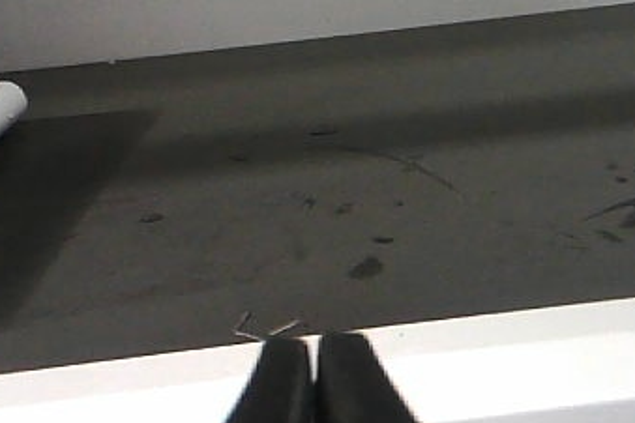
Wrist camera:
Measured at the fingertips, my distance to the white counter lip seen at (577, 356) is twenty-seven centimetres.
